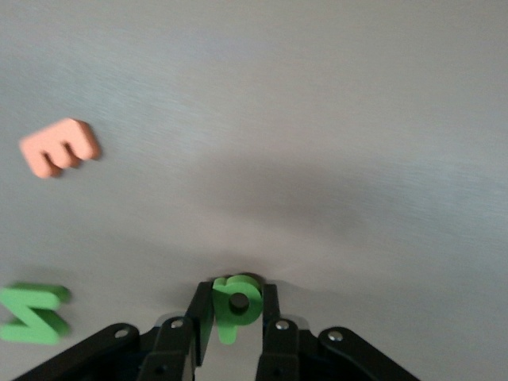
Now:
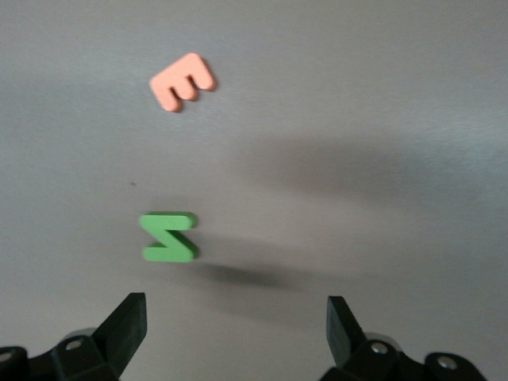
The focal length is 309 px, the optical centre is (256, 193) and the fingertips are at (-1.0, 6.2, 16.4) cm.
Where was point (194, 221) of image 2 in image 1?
[63, 297]
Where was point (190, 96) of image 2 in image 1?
[66, 164]
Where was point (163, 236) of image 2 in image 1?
[25, 313]
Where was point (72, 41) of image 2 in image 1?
out of view
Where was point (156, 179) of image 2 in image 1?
[25, 248]
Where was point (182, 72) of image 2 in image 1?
[58, 138]
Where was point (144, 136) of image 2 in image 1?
[13, 200]
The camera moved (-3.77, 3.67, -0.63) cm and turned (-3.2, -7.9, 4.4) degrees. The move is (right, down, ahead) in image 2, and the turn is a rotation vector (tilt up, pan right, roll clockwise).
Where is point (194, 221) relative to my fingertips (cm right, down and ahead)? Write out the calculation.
In image 1: (63, 297)
Lens distortion: small
Corrected for the turn = (63, 297) rotated by (3.2, 7.9, -4.4) degrees = (127, 283)
Disparity in x = 127 − 194 = -67 px
Pixels from centre = 127 − 256 = -129 px
Depth = (focal length × move right − pixels from centre × move ahead) ÷ disparity = (309 × (-3.77) − (-129) × (-0.63)) ÷ (-67) = (-1164.93 − 81.27) ÷ (-67) = -1246.2 ÷ (-67) = 18.6 cm
Right of the camera = (x − centre x) × depth ÷ focal length = (194 − 256) × 18.6 ÷ 309 = -3.7 cm
Down from the camera = (y − centre y) × depth ÷ focal length = (221 − 193) × 18.6 ÷ 309 = 1.7 cm
Offset = (right, down, depth) − fingertips = (-3.7, 1.7, 18.6) − (-1.0, 6.2, 16.4) = (-2.7, -4.5, 2.2) cm
Between the fingers? no
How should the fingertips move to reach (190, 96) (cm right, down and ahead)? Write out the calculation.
In image 1: (66, 164)
Lens distortion: small
Corrected for the turn = (66, 164) rotated by (3.2, 7.9, -4.4) degrees = (117, 161)
Disparity in x = 117 − 190 = -73 px
Pixels from centre = 117 − 256 = -139 px
Depth = (focal length × move right − pixels from centre × move ahead) ÷ disparity = (309 × (-3.77) − (-139) × (-0.63)) ÷ (-73) = (-1164.93 − 87.57) ÷ (-73) = -1252.5 ÷ (-73) = 17.2 cm
Right of the camera = (x − centre x) × depth ÷ focal length = (190 − 256) × 17.2 ÷ 309 = -3.7 cm
Down from the camera = (y − centre y) × depth ÷ focal length = (96 − 193) × 17.2 ÷ 309 = -5.4 cm
Offset = (right, down, depth) − fingertips = (-3.7, -5.4, 17.2) − (-1.0, 6.2, 16.4) = (-2.7, -11.6, 0.8) cm
Between the fingers? no
